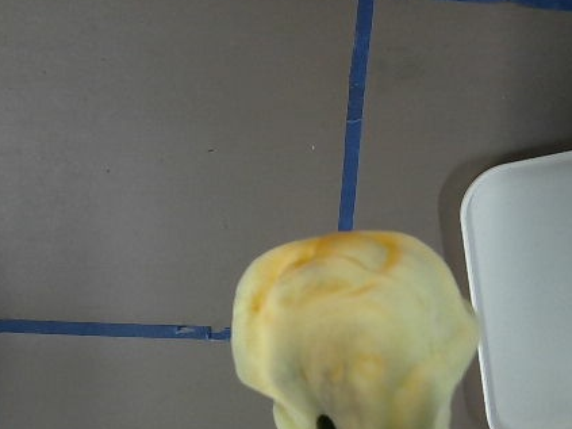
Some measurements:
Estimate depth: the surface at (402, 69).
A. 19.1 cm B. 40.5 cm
B. 40.5 cm
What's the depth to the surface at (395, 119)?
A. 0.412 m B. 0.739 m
A. 0.412 m
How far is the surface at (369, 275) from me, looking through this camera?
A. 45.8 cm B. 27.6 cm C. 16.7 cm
C. 16.7 cm
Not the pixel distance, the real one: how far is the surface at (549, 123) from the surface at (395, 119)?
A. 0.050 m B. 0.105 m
B. 0.105 m
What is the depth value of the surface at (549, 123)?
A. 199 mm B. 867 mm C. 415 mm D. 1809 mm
C. 415 mm
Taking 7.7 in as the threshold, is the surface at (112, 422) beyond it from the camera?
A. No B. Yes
B. Yes
